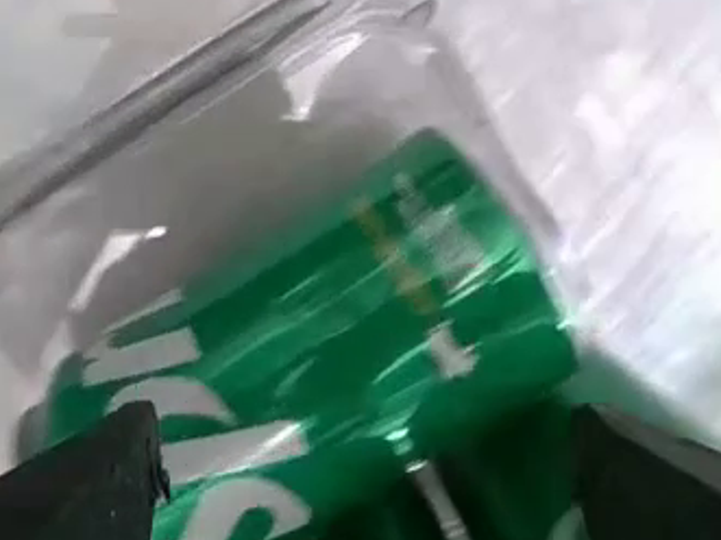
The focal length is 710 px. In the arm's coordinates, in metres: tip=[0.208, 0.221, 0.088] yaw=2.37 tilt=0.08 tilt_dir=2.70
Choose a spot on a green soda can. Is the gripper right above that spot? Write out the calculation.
Green soda can: pixel (362, 340)
Going straight down, the gripper lands at: (349, 354)
Gap right in the picture ≈ 0.003 m
Gap up in the picture ≈ 0.003 m
Picture right, in the arm's axes = (cos(yaw), sin(yaw)) = (cos(2.37), sin(2.37)) = (-0.717, 0.697)
Picture up, in the arm's axes = (-sin(yaw), cos(yaw)) = (-0.697, -0.717)
Move = gap right * picture right + gap up * picture up = 0.003 * (-0.717, 0.697) + 0.003 * (-0.697, -0.717) = (-0.004, 0.000) m
Goal = tip + move = (0.208, 0.221) + (-0.004, 0.000) = (0.204, 0.221) m
Distance to move = sqrt((-0.004)^2 + 0.000^2) = 0.004 m
Lined up (within 0.02 m)? 0.004 < 0.02, so yes
